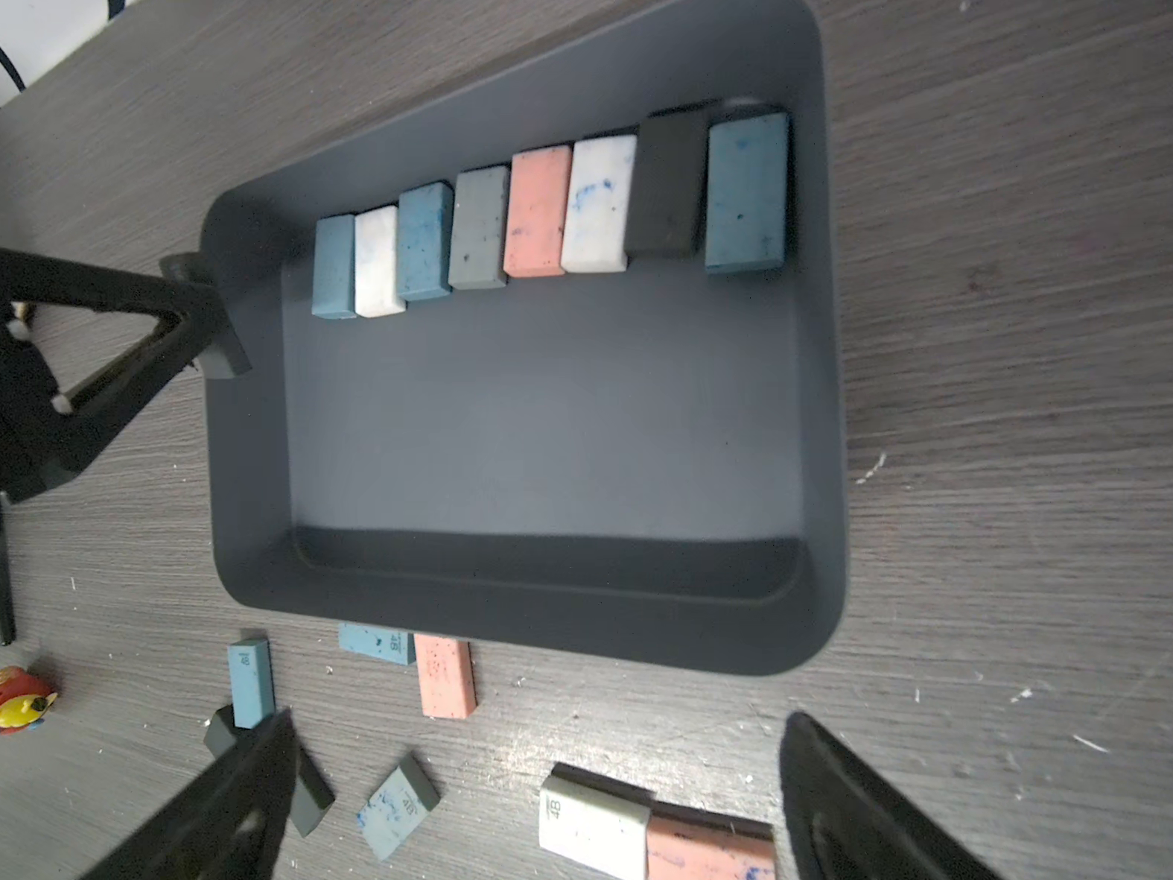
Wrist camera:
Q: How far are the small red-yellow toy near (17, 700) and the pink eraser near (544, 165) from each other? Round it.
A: about 54 centimeters
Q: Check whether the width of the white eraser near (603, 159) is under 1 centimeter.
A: no
